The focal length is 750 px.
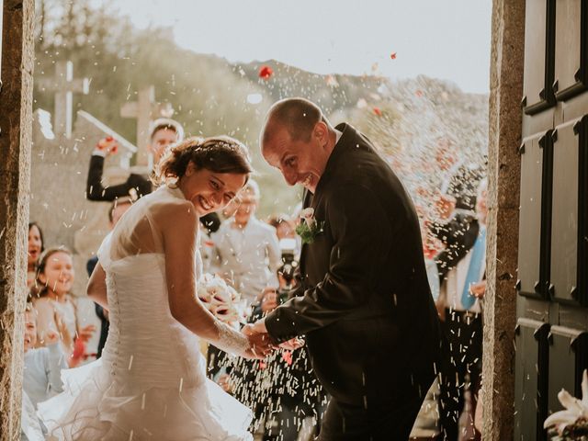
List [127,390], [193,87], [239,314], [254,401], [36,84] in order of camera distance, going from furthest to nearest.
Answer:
1. [193,87]
2. [36,84]
3. [254,401]
4. [239,314]
5. [127,390]

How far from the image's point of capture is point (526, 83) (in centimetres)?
336

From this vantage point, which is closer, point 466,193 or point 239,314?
point 239,314

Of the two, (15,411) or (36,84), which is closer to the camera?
(15,411)

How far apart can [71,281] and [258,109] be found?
13.7 feet

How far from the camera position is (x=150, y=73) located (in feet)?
28.3

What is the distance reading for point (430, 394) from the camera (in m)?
6.16

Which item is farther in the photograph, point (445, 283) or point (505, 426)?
point (445, 283)

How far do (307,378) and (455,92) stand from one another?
173 inches

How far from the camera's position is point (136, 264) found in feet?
8.82

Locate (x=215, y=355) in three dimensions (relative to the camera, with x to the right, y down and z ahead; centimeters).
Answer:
(-53, 90, 504)

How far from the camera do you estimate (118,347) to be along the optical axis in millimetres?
2701

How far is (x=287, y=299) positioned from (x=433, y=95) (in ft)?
18.4

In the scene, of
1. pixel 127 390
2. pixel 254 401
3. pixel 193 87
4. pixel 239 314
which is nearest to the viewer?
pixel 127 390

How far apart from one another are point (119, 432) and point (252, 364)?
2.37m

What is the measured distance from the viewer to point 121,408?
2.57 metres

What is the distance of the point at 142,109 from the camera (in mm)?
7602

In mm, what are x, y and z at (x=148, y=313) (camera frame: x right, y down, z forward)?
(-520, 333, 2688)

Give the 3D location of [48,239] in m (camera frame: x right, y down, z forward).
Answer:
(-2.24, 0.17, 6.86)

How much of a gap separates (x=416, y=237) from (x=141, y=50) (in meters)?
6.43

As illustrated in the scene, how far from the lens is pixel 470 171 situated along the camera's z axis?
21.6 feet

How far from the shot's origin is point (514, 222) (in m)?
3.53

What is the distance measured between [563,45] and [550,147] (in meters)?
0.41
